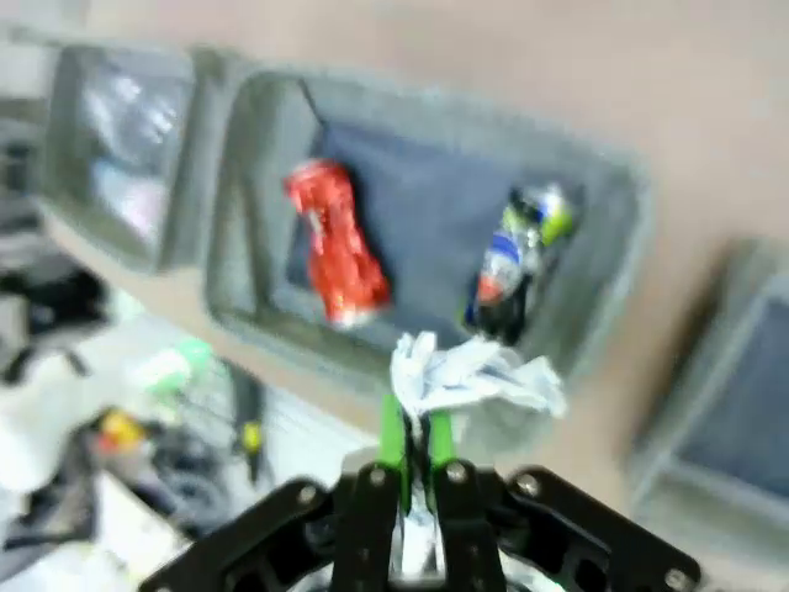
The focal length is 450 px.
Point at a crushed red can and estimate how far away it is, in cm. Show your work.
Position in the image: (347, 276)
Edge pixels: (306, 163), (363, 321)
Size in the image = √((363 − 306)² + (321 − 163)²) = 168 px
Physical size ≈ 12.5 cm
Distance from the camera = focal length × physical size / size in the image = 450 × 12.5 / 168 = 33.5 cm
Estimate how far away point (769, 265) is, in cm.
19.7
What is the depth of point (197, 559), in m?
0.08
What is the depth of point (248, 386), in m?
0.64
